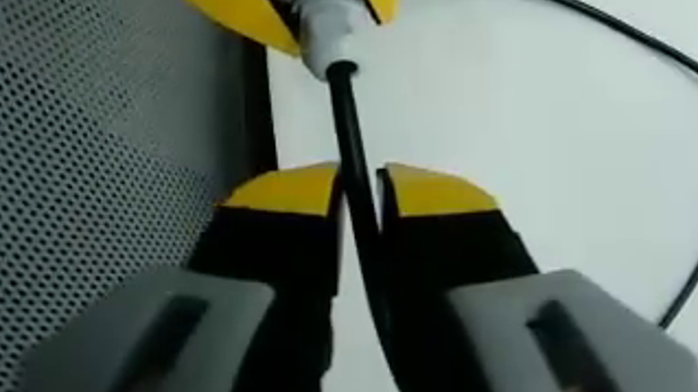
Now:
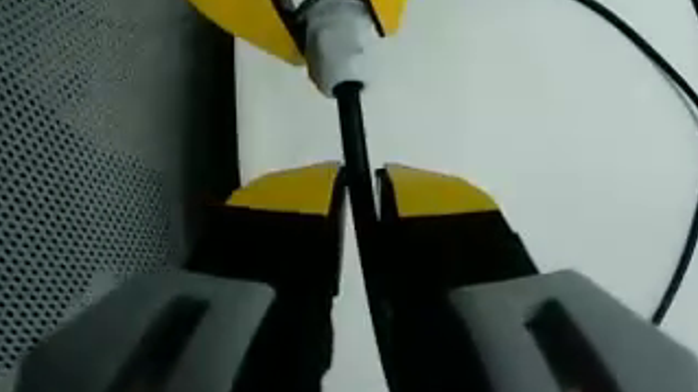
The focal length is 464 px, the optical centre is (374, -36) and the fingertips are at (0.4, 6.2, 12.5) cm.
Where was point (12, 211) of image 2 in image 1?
[60, 221]
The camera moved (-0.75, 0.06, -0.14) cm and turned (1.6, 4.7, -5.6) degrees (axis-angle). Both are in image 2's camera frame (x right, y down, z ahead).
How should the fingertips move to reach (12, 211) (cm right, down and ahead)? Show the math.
Match in image 1: (60, 221)
Lens distortion: too large to triangulate
Depth by eye ≈ 13.7 cm
Right of the camera ≈ -16.3 cm
Down from the camera ≈ 11.1 cm
Offset = (right, down, depth) - fingertips = (-16.3, 11.1, 13.7) - (0.4, 6.2, 12.5) = (-16.7, 4.9, 1.2) cm
Would closing now pinch that exact spot? no
